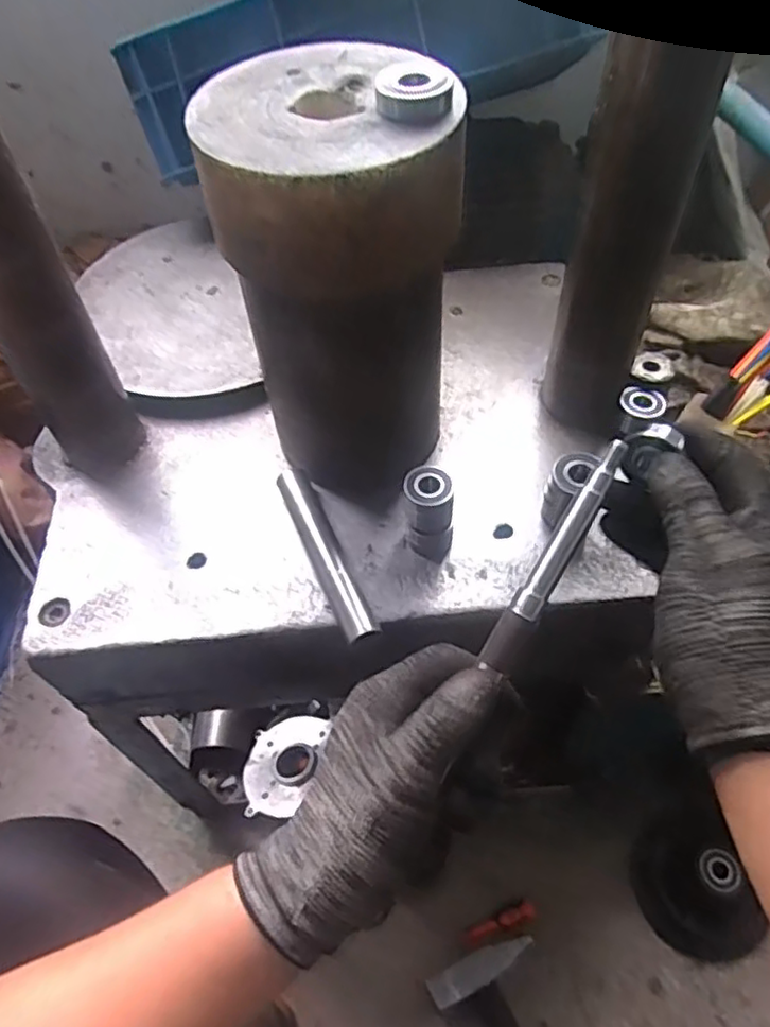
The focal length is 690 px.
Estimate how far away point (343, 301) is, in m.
0.39
